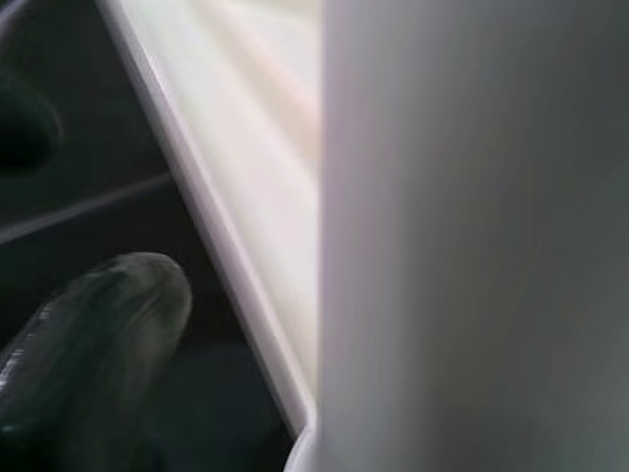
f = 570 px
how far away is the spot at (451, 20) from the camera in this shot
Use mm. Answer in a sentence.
Along the camera's viewing axis, the spot at (451, 20) is 61 millimeters out.

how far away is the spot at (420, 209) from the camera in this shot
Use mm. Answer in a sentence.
Along the camera's viewing axis, the spot at (420, 209) is 69 millimeters out.

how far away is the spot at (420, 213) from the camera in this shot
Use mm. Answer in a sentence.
Along the camera's viewing axis, the spot at (420, 213) is 70 millimeters out.

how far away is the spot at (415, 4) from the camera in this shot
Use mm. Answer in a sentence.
Along the camera's viewing axis, the spot at (415, 4) is 66 millimeters out.

